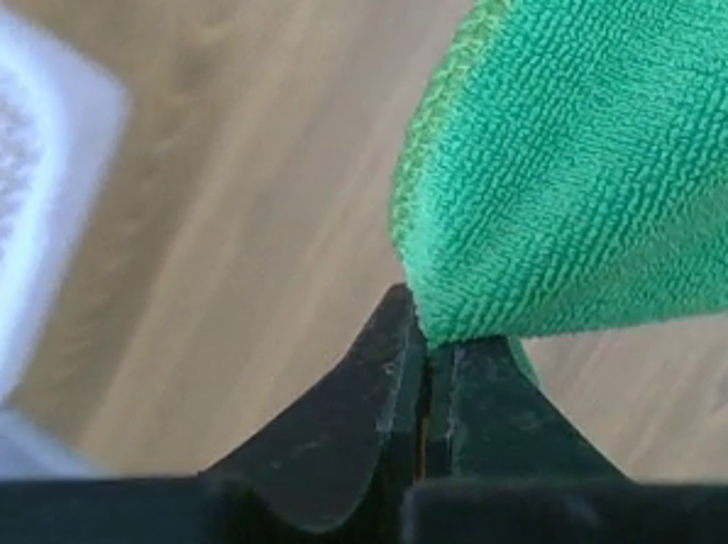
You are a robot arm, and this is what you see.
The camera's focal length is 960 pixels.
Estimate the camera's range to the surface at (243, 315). I'd say 480 millimeters.
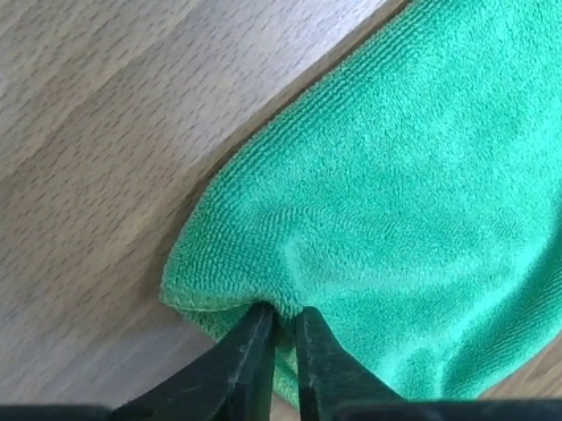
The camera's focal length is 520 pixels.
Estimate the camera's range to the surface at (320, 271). I'd say 152 millimeters.
